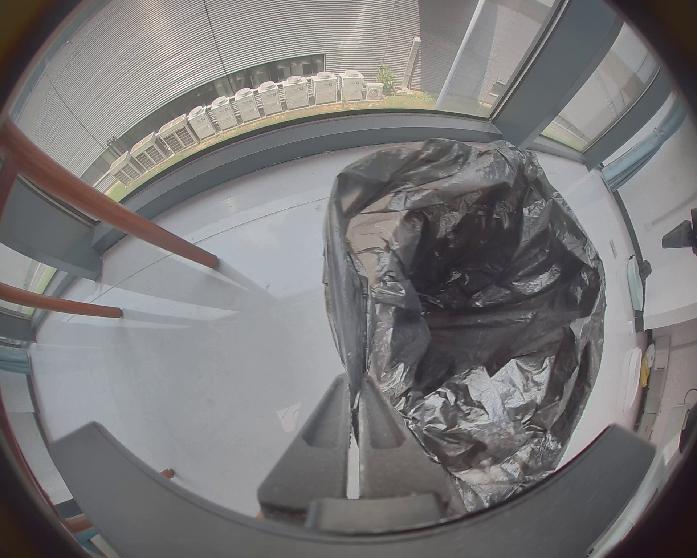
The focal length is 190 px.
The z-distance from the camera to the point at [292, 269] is 349 millimetres.
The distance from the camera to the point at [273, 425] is 281 millimetres.
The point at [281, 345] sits 317 millimetres from the camera.
